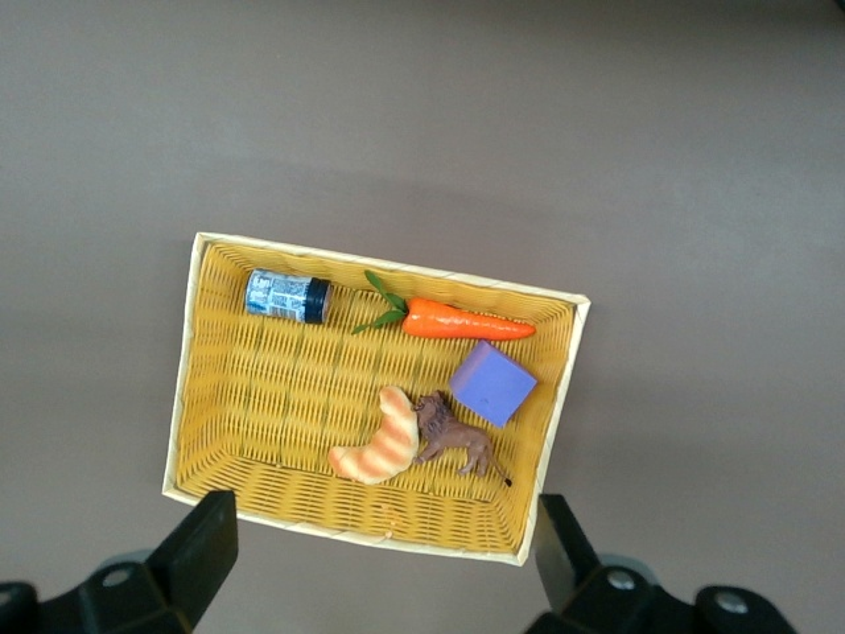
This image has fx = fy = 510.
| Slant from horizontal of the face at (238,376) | 2° |
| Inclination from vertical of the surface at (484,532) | 24° |
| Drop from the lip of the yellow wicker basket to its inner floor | 6.4 cm |
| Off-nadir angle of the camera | 7° |
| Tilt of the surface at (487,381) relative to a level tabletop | 1° |
